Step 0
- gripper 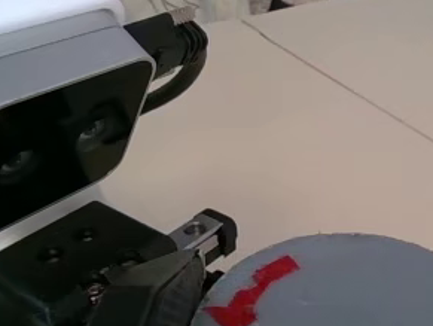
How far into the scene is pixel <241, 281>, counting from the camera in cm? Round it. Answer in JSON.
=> {"estimate_cm": 9}
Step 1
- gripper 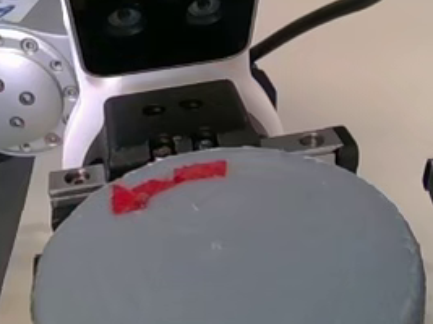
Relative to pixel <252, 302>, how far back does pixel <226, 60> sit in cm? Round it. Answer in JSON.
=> {"estimate_cm": 9}
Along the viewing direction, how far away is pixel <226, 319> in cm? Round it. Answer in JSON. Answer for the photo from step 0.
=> {"estimate_cm": 9}
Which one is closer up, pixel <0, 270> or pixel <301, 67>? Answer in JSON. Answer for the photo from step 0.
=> {"estimate": "pixel <0, 270>"}
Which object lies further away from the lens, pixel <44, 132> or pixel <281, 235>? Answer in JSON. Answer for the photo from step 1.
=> {"estimate": "pixel <44, 132>"}
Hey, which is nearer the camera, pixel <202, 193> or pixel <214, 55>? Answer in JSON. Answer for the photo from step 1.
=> {"estimate": "pixel <202, 193>"}
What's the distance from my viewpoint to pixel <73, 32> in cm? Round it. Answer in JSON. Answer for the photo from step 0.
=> {"estimate_cm": 12}
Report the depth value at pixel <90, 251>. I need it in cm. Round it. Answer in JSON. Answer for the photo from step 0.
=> {"estimate_cm": 15}
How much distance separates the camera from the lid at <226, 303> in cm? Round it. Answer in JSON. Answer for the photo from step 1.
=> {"estimate_cm": 7}
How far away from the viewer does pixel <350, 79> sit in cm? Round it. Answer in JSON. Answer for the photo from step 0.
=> {"estimate_cm": 53}
